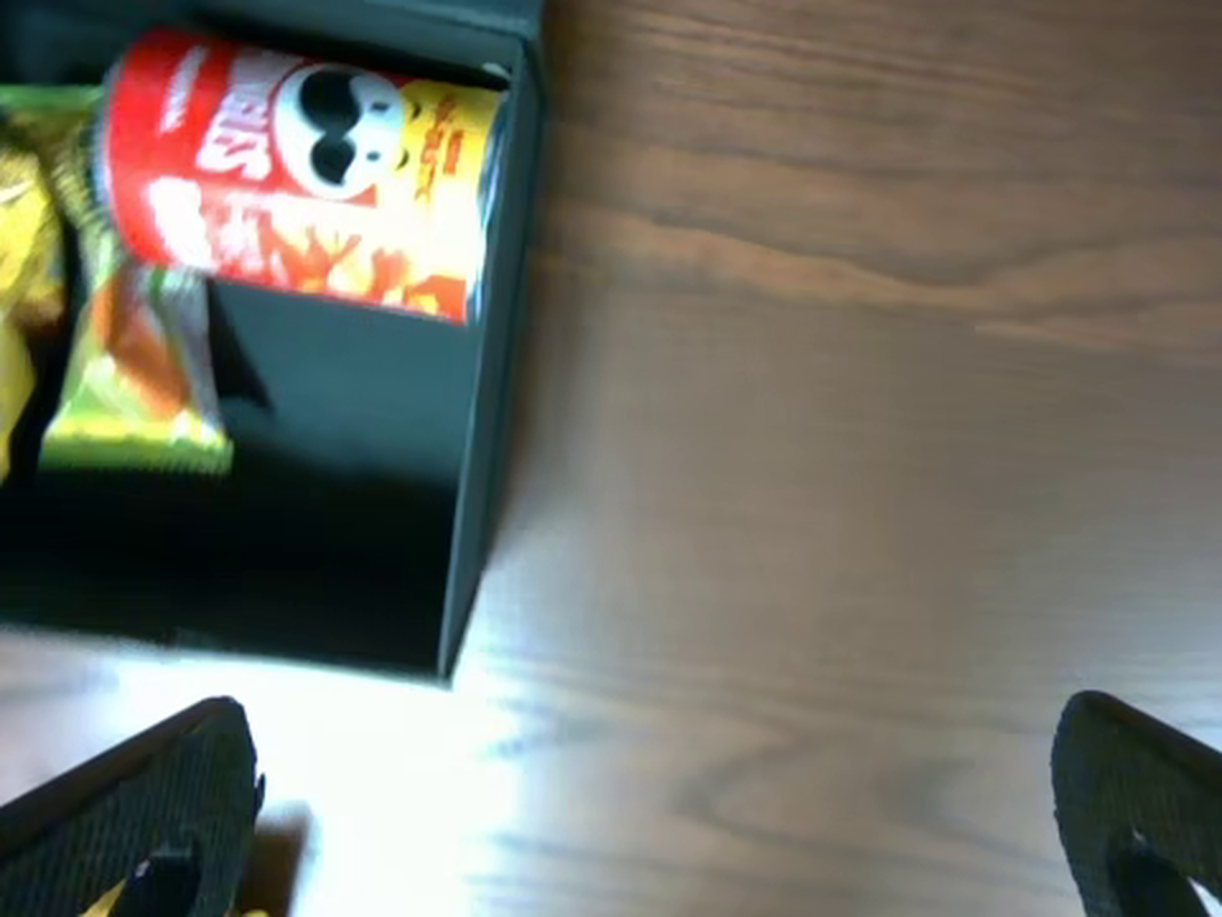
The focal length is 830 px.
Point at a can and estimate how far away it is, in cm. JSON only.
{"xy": [296, 169], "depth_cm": 21.4}
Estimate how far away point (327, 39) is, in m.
0.23
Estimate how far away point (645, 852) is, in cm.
35.6
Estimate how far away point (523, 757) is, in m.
0.34
